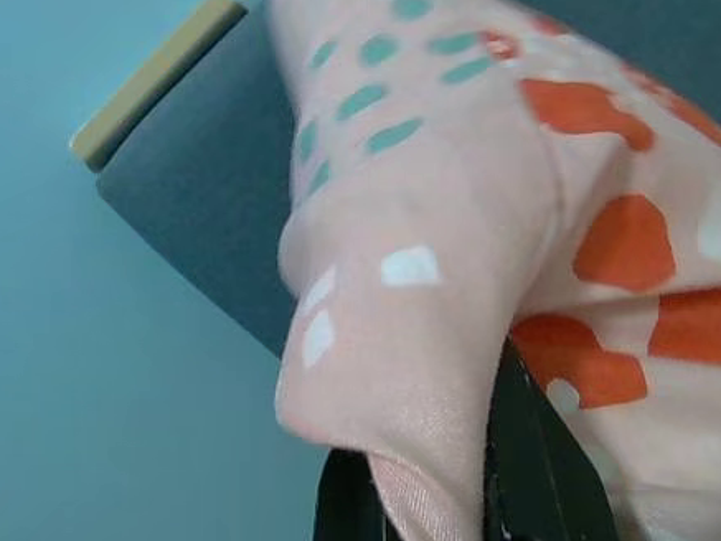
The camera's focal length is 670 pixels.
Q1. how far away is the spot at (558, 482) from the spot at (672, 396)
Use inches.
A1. 1.8in

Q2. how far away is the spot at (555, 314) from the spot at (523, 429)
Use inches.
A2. 1.8in

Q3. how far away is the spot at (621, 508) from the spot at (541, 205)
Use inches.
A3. 1.8in

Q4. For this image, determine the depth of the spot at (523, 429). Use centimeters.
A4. 7.5cm

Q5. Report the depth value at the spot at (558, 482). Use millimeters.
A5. 71mm

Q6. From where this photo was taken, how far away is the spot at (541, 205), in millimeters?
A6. 103mm

